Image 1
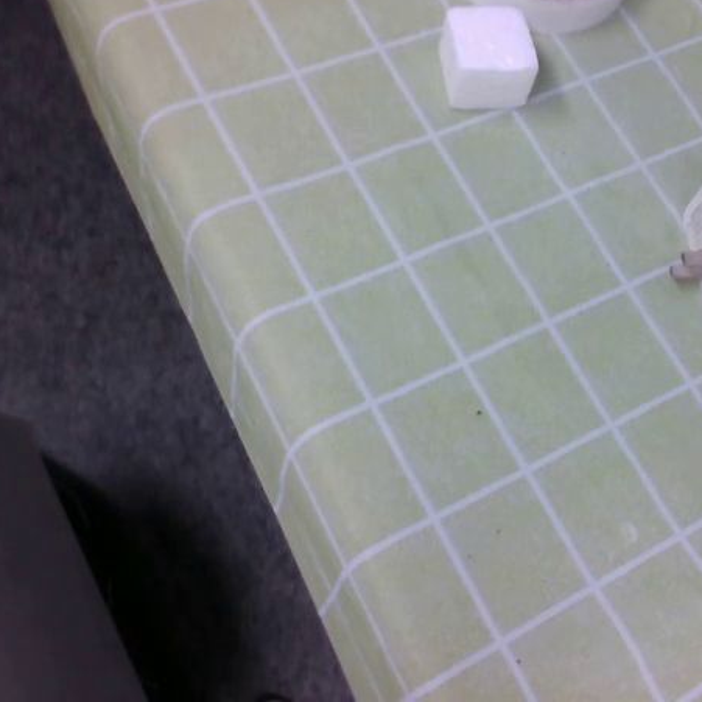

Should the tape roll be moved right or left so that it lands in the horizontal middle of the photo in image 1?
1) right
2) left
2
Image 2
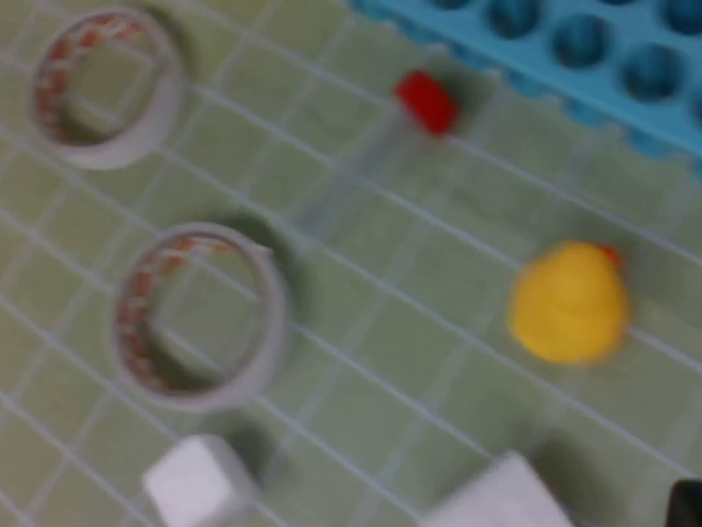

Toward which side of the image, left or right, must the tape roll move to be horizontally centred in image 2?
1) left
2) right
2
